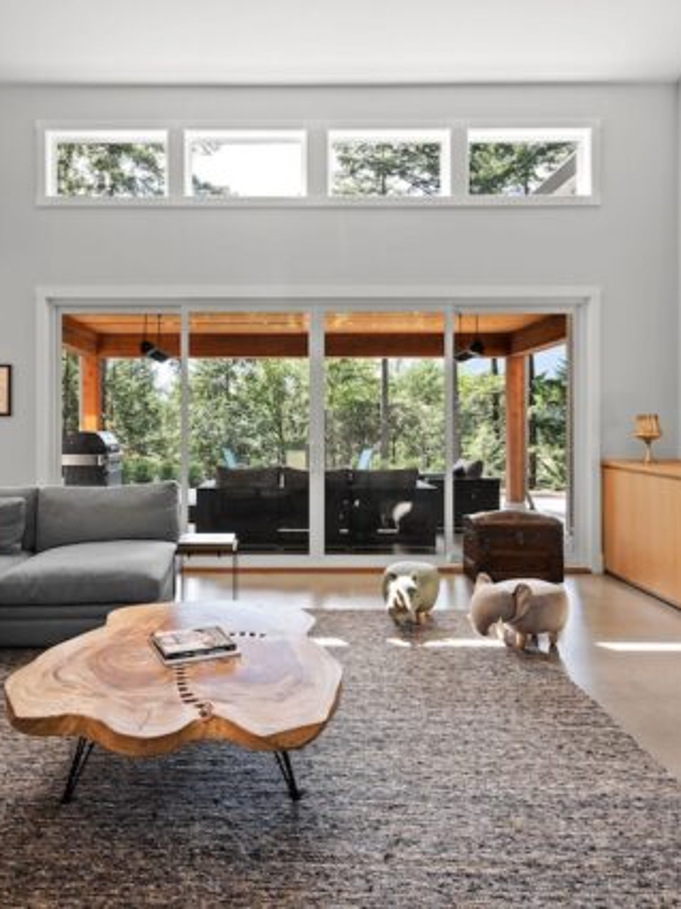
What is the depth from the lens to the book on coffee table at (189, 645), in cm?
269.1
